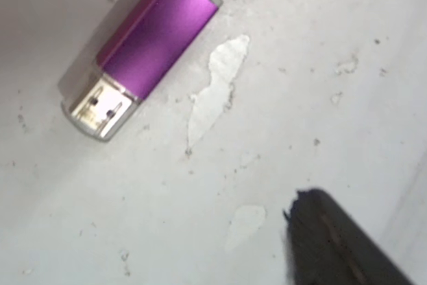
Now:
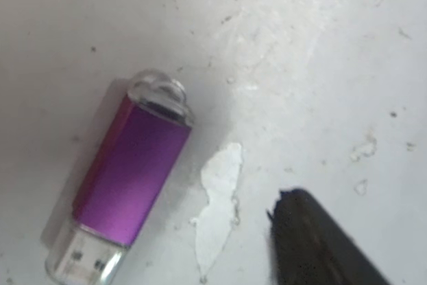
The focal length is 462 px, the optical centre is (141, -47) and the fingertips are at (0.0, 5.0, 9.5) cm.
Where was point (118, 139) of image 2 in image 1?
[155, 3]
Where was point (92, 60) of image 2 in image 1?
out of view
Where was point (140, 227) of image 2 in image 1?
[152, 88]
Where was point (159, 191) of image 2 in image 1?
[175, 61]
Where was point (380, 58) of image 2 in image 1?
out of view
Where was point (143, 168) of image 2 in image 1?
[169, 36]
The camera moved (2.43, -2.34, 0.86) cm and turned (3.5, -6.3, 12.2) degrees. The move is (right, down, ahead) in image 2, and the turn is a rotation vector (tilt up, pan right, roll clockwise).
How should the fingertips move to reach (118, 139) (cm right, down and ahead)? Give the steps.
Same point in image 1: (155, 3)
Lens distortion: small
Corrected for the turn = (155, 3) rotated by (-3.5, 6.3, -12.2) degrees = (220, 23)
Parallax in y = 23 - 139 = -116 px
Pixels from centre = 23 - (-47) = 70 px
Depth = (focal length × move down - pixels from centre × move ahead) / parallax = (462 × (-2.34) - 70 × 0.86) / (-116) = (-1081.08 - 60.2) / (-116) = -1141.28 / (-116) = 9.8 cm
Right of the camera ≈ -0.5 cm
Down from the camera ≈ 3.7 cm
Offset = (right, down, depth) - fingertips = (-0.5, 3.7, 9.8) - (0.0, 5.0, 9.5) = (-0.5, -1.3, 0.3) cm
Between the fingers? maybe
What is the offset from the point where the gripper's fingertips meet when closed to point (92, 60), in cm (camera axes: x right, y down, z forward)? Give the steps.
Same point in image 1: out of view, so can't triangulate
Estimated depth ≈ 10.9 cm
Right of the camera = (x - centre x) × depth / focal length = (92 - 141) × 10.9 / 462 = -1.2 cm
Down from the camera = (y - centre y) × depth / focal length = (60 - (-47)) × 10.9 / 462 = 2.5 cm
Offset = (right, down, depth) - fingertips = (-1.2, 2.5, 10.9) - (0.0, 5.0, 9.5) = (-1.2, -2.5, 1.4) cm
Between the fingers? no
